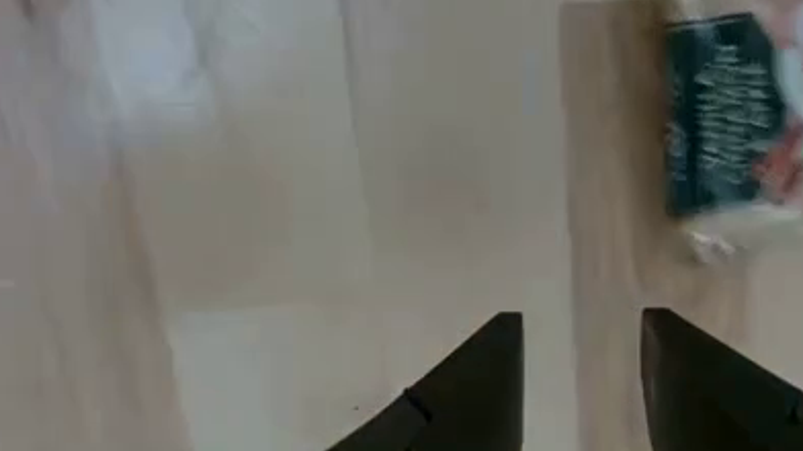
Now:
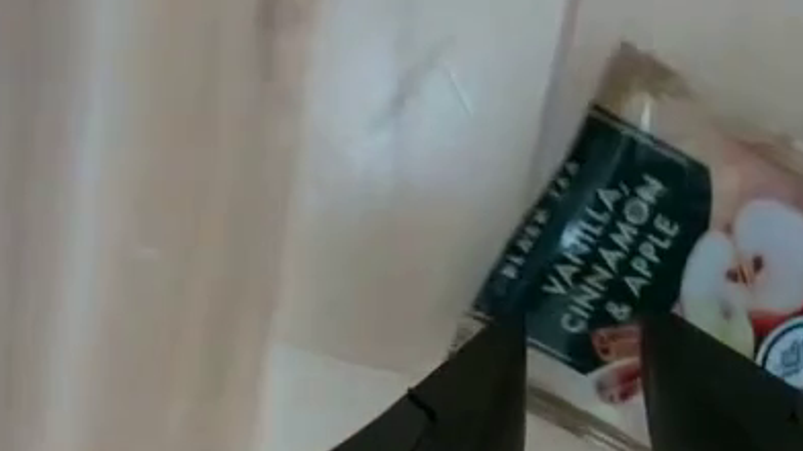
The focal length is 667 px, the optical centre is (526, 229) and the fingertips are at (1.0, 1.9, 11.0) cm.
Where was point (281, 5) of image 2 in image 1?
out of view
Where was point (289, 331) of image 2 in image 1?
[176, 300]
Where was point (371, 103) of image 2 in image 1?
[178, 61]
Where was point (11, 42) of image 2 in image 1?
out of view
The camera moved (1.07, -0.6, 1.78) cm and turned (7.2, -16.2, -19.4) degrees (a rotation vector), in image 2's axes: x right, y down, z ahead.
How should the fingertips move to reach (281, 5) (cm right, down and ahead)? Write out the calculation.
Same point in image 1: out of view, so can't triangulate
Estimated depth: about 11.8 cm
Right of the camera = (x - centre x) * depth / focal length = (281 - 526) * 11.8 / 667 = -4.3 cm
Down from the camera = (y - centre y) * depth / focal length = (5 - 229) * 11.8 / 667 = -4.0 cm
Offset = (right, down, depth) - fingertips = (-4.3, -4.0, 11.8) - (1.0, 1.9, 11.0) = (-5.3, -5.9, 0.8) cm
Between the fingers? no
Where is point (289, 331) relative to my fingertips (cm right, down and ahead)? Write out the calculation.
Same point in image 1: (176, 300)
Lens distortion: small
Without the rotation = (176, 300) rotated by (-7.2, 16.2, 19.4) degrees = (369, 293)
Disparity in x = 369 - 289 = 80 px
Pixels from centre = 369 - 526 = -157 px
Depth = (focal length * move right - pixels from centre * move ahead) / disparity = (667 * 1.07 - (-157) * 1.78) / 80 = (713.69 - (-279.46)) / 80 = 993.15 / 80 = 12.4 cm
Right of the camera = (x - centre x) * depth / focal length = (289 - 526) * 12.4 / 667 = -4.4 cm
Down from the camera = (y - centre y) * depth / focal length = (331 - 229) * 12.4 / 667 = 1.9 cm
Offset = (right, down, depth) - fingertips = (-4.4, 1.9, 12.4) - (1.0, 1.9, 11.0) = (-5.4, 0.0, 1.4) cm
Between the fingers? no
